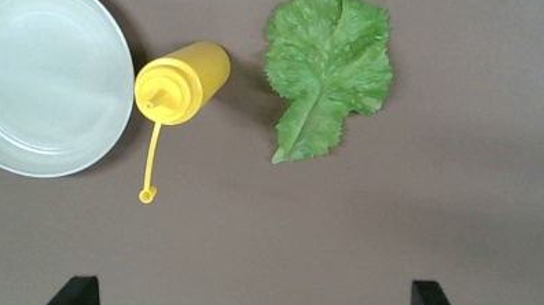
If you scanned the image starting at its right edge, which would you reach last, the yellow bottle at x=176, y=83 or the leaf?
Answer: The yellow bottle
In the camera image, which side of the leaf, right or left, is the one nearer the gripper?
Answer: Left
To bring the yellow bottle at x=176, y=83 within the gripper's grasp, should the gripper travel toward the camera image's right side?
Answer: No
